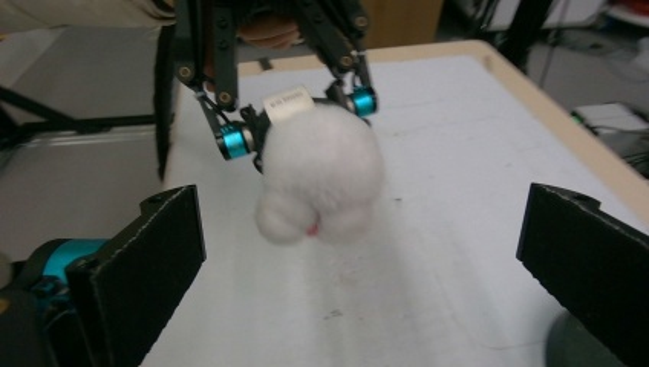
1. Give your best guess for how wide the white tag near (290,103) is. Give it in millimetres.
17
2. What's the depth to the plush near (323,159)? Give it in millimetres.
108
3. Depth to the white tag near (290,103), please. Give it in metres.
0.122
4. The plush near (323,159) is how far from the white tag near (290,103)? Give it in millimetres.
29
